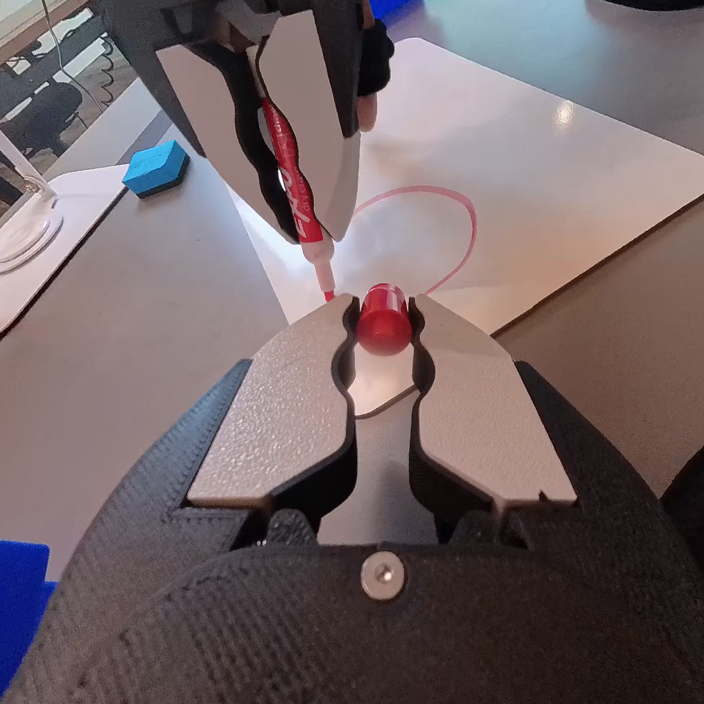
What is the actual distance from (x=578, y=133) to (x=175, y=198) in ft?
1.095

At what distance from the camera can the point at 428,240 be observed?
0.209 m

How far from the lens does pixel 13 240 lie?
1.293 ft

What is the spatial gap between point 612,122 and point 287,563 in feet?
0.908

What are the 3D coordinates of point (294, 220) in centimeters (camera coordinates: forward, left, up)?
(18.8, 2.8, 6.9)

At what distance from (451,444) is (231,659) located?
0.151 ft

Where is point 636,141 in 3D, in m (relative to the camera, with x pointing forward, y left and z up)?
(0.185, -0.162, 0.120)

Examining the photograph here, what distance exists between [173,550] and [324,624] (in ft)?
0.088

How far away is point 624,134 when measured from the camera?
19.1 cm

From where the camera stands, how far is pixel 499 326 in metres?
0.168

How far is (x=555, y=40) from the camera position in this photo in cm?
25.4

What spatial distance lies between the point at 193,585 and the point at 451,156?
26.2 cm

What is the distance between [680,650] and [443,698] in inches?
1.25

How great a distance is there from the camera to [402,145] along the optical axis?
26.0 centimetres

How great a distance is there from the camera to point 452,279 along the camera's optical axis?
0.624ft

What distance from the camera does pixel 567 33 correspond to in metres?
0.253

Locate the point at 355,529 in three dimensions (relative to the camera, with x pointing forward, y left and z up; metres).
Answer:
(0.156, -0.003, -0.071)

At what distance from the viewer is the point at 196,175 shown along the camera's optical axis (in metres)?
0.355
